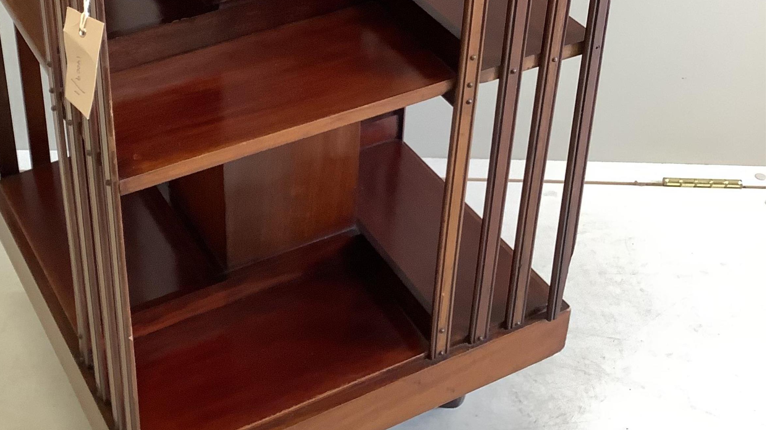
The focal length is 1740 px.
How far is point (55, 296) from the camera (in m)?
1.775
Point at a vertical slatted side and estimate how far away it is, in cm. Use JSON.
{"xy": [108, 155], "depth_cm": 138.4}
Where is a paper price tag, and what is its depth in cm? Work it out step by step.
Position in the image: (81, 60)
Edges: (77, 9), (82, 114)
Span in the image = sqrt((82 - 77)**2 + (114 - 9)**2) = 105 px
True span ~ 8.1 cm
Distance from the camera = focal length * true span / span in the image = 1740 * 8.1 / 105 = 134.2 cm
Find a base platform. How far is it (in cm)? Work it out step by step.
Position in the image: (272, 333)
Edges: (54, 341), (567, 321)
Span in the image = sqrt((567 - 54)**2 + (341 - 321)**2) = 513 px
True span ~ 50.5 cm
Distance from the camera = focal length * true span / span in the image = 1740 * 50.5 / 513 = 171.3 cm
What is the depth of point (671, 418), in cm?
181.7
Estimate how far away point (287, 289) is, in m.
1.763
